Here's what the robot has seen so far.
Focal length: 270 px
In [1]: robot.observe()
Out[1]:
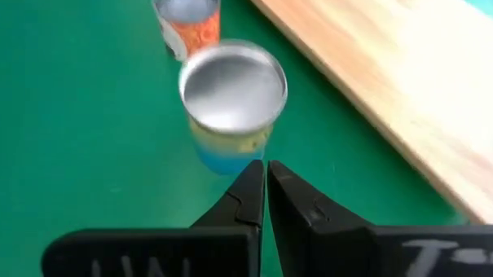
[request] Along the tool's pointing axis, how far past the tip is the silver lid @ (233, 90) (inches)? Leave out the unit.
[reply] 2.7
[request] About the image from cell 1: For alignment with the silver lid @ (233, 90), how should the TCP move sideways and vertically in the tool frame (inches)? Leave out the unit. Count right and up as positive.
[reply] -0.7, 0.8
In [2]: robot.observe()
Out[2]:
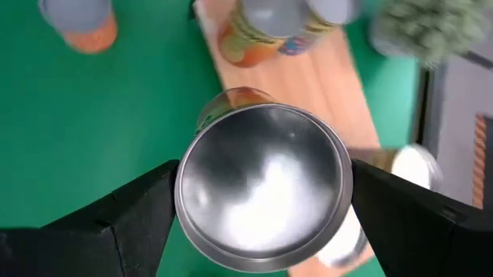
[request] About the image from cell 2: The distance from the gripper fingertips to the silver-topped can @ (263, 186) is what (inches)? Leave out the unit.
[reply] 0.3
